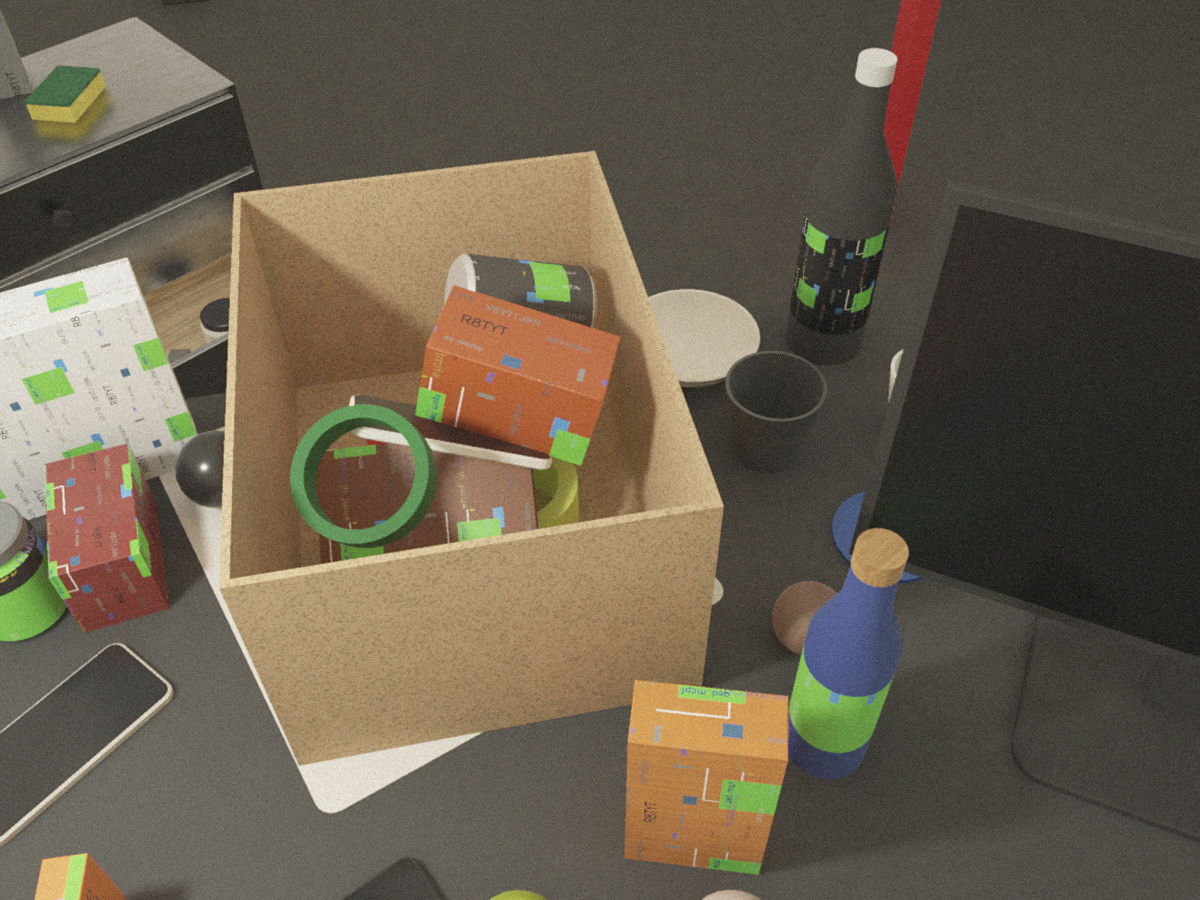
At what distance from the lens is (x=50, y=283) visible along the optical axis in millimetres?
866

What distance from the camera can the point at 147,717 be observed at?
81.5cm

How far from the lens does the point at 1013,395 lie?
654 mm

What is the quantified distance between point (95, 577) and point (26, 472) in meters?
0.147

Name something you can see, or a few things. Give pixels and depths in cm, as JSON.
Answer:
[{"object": "bowl", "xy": [703, 334], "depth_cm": 109.9}]

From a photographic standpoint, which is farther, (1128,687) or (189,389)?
(189,389)

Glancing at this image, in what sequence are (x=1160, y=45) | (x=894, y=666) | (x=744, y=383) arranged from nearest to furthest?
(x=894, y=666) → (x=744, y=383) → (x=1160, y=45)

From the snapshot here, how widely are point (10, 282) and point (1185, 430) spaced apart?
1.605 m

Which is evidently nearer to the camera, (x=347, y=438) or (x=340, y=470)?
(x=340, y=470)

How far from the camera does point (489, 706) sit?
785 millimetres

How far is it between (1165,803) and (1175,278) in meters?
0.399

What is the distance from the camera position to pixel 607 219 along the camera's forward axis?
0.891 m

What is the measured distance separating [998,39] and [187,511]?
3052 millimetres

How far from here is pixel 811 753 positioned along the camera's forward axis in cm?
76.6

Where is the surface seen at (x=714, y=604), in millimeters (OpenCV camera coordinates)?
(92, 125, 886)

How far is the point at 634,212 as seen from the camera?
2.682 metres

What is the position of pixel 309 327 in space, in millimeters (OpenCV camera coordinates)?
(-265, -112, 1002)

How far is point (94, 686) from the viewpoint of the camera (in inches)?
32.62
